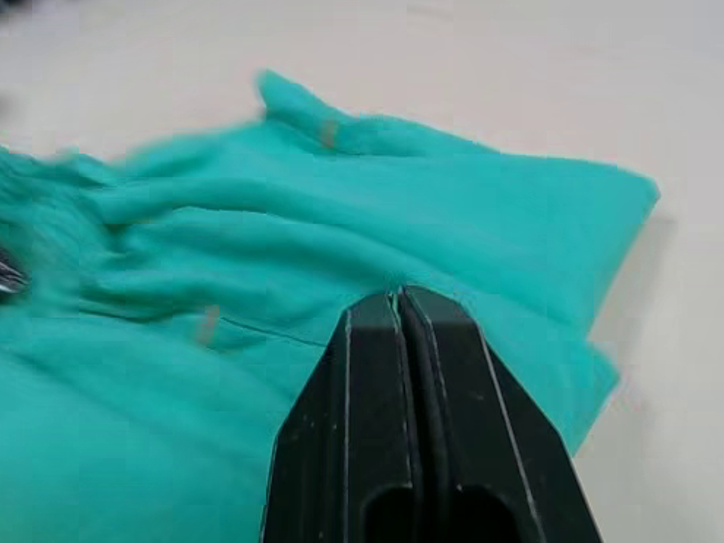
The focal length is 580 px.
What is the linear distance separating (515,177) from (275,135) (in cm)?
9.7

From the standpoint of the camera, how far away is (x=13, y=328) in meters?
0.141

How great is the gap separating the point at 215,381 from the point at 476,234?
0.222ft

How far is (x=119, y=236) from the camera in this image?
0.171 meters

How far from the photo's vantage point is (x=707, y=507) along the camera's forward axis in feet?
0.337

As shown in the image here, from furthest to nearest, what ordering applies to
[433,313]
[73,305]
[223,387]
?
[73,305]
[223,387]
[433,313]

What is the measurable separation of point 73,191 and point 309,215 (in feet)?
0.280

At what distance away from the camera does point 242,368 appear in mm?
122

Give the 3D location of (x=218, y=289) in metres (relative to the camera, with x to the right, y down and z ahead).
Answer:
(-0.035, 0.004, 0.139)

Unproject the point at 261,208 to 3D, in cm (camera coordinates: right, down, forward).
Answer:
(-2.8, -1.7, 16.0)

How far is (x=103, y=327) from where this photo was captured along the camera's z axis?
0.445 ft

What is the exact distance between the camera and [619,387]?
12.4 cm

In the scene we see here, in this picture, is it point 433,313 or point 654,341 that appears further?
point 654,341

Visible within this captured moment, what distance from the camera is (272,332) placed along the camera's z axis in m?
0.131

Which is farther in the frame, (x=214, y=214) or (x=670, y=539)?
(x=214, y=214)

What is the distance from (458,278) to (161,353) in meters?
0.067

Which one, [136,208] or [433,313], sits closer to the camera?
[433,313]

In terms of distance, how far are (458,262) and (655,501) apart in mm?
61

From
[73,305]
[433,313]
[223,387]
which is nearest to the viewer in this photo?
[433,313]

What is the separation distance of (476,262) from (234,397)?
0.197ft

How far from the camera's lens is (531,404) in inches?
2.59

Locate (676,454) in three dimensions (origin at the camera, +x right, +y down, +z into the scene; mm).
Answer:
(62, 36, 111)

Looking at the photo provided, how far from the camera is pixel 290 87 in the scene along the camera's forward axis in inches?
9.34
